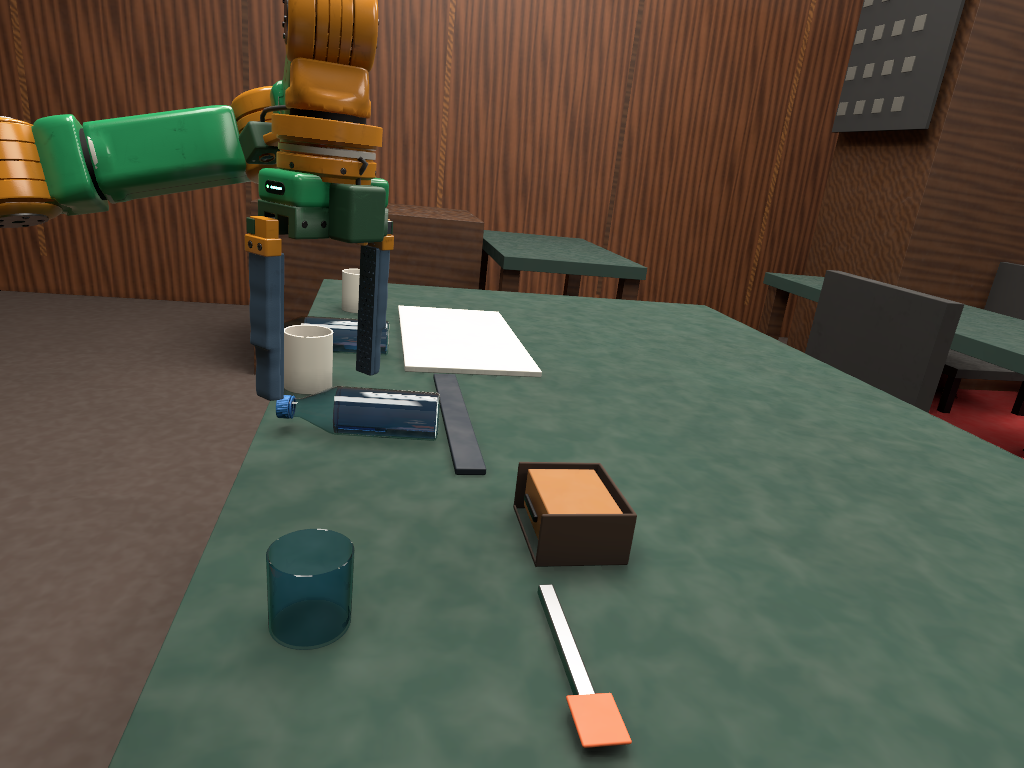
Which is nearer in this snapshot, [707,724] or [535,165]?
[707,724]

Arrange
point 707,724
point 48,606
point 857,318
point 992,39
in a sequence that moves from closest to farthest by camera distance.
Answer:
point 707,724
point 48,606
point 857,318
point 992,39

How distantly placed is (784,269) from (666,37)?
2.017 m

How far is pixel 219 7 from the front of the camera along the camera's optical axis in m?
4.003

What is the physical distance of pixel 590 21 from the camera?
4.417m

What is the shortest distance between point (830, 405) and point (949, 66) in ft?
8.911

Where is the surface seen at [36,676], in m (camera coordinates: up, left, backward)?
(-0.626, 1.018, -1.397)

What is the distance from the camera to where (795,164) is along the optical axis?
5.023 metres

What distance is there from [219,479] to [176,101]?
302.5 cm

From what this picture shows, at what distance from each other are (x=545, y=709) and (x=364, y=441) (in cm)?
49.7

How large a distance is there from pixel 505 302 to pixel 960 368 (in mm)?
2415

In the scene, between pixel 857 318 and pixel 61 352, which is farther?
pixel 61 352

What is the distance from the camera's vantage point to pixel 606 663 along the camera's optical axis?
540 mm

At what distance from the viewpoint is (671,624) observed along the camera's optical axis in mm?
596

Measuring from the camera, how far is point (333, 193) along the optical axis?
416mm

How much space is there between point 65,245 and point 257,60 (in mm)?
1748

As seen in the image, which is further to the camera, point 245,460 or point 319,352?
point 319,352

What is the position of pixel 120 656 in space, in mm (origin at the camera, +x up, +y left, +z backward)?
(-615, 884, -1473)

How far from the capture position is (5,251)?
13.869 feet

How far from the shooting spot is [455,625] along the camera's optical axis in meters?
0.564

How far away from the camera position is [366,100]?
0.413 meters

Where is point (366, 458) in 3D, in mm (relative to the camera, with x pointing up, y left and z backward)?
(-97, 189, -849)

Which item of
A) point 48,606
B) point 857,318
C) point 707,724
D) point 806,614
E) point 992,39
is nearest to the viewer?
point 707,724
